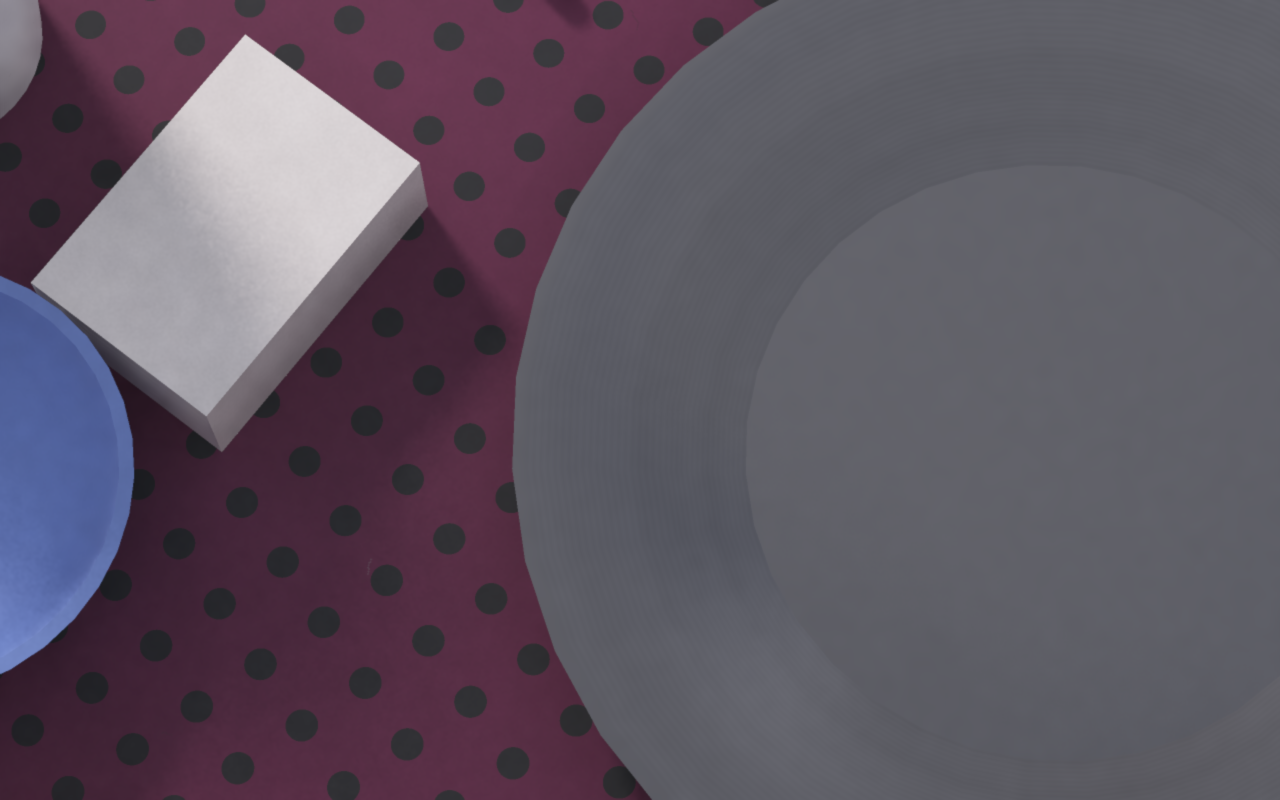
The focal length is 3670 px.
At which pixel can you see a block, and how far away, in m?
(234, 241), 0.746 m

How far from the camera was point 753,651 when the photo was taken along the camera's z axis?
73.9 centimetres

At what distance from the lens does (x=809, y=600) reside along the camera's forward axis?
2.447 feet

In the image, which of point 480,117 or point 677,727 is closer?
point 677,727

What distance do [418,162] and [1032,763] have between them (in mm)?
174

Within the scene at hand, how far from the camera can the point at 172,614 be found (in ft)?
2.462

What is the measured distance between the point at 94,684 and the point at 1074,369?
0.211m

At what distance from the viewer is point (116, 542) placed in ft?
2.393

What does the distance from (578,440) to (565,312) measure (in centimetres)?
2.7

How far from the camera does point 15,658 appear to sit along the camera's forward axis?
723mm

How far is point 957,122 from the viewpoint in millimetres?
771

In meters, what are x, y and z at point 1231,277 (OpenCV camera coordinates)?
(0.123, -0.026, 0.765)

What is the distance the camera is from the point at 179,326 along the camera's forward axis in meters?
0.741

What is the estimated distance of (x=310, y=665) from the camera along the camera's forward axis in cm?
74.7

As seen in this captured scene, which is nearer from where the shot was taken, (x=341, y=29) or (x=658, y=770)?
(x=658, y=770)

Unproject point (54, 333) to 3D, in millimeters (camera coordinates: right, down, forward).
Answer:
(-119, -14, 745)

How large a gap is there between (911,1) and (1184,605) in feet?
0.455
